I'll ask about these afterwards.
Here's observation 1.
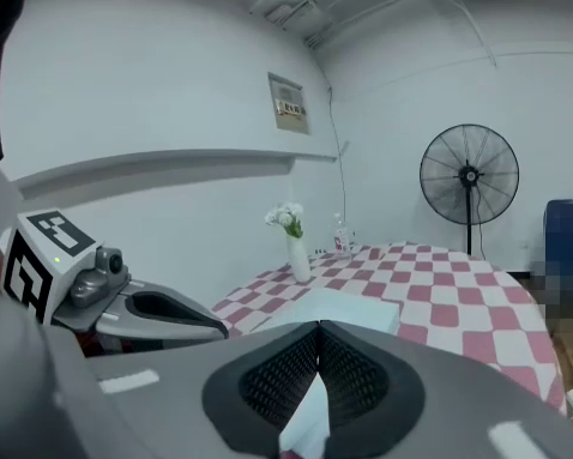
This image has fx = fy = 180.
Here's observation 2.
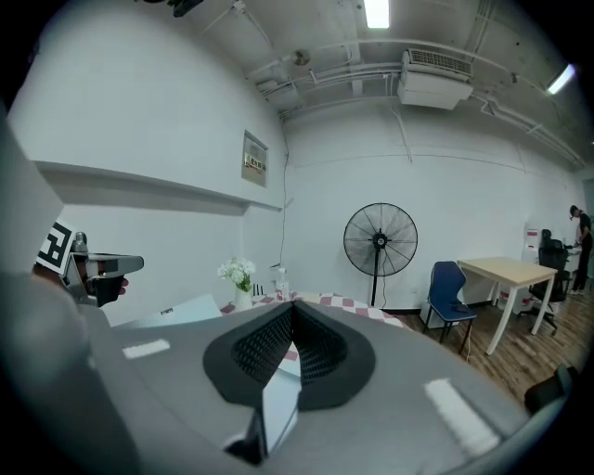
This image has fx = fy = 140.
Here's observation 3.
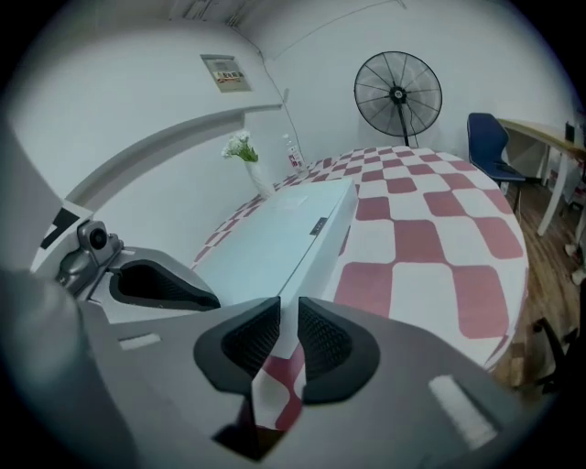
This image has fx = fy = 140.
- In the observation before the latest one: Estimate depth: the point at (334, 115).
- Approx. 1675 mm.
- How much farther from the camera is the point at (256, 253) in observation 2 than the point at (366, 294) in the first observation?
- 1037 mm.
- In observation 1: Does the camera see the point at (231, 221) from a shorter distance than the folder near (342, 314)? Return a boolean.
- False
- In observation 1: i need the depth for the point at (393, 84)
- Approx. 1295 mm.
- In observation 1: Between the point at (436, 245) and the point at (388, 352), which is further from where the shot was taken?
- The point at (436, 245).
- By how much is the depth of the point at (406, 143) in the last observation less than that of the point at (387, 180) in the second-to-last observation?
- 540 mm.
